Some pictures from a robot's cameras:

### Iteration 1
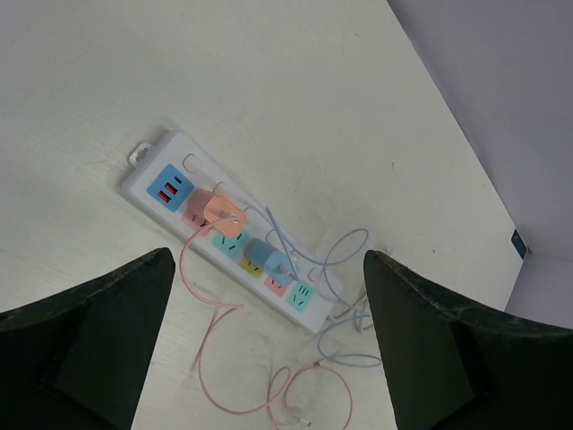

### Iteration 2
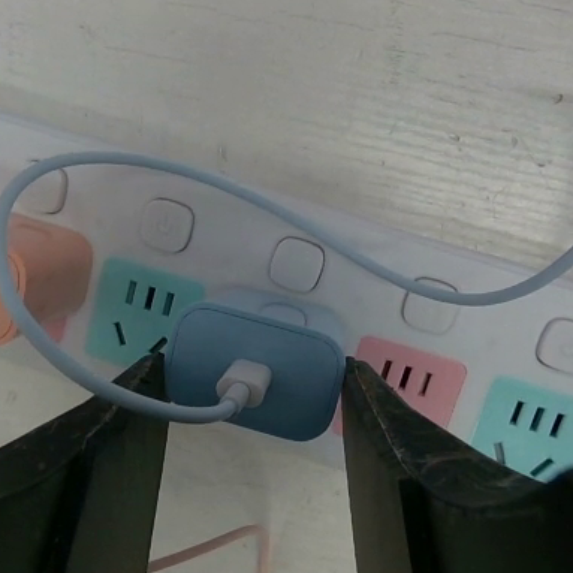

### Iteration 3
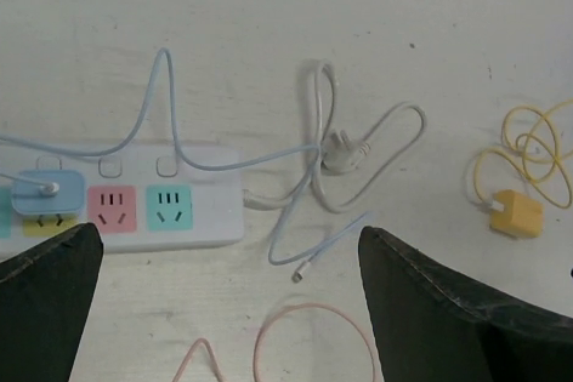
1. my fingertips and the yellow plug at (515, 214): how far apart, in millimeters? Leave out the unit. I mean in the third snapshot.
443
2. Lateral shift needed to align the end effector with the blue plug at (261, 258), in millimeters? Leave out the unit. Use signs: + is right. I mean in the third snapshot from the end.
-14
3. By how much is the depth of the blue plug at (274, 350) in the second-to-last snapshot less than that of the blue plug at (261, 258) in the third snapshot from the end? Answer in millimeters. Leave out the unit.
219
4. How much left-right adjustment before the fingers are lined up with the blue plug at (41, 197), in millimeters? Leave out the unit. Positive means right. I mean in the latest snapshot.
-118
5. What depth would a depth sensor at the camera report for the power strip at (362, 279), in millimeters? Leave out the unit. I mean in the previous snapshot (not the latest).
173
